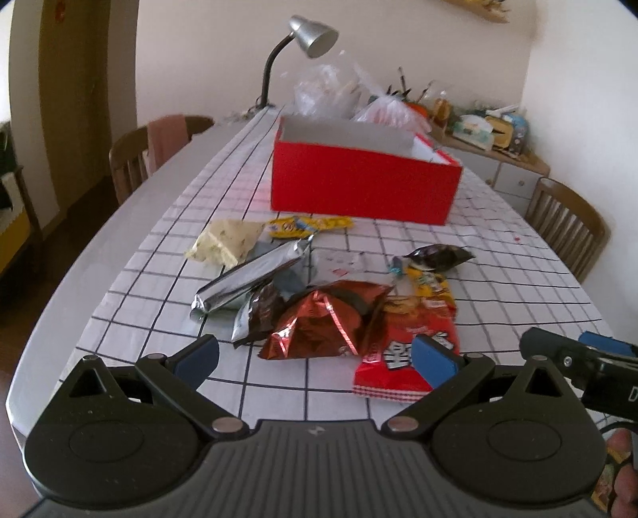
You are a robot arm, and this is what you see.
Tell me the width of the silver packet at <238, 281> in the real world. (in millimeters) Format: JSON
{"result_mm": 21}
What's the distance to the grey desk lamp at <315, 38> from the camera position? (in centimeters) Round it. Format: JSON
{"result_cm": 72}
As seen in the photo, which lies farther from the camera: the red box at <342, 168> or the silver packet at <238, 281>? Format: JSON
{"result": "red box"}
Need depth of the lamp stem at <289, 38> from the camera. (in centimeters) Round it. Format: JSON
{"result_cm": 81}
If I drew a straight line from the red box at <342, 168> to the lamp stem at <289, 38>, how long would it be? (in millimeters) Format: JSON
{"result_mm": 788}
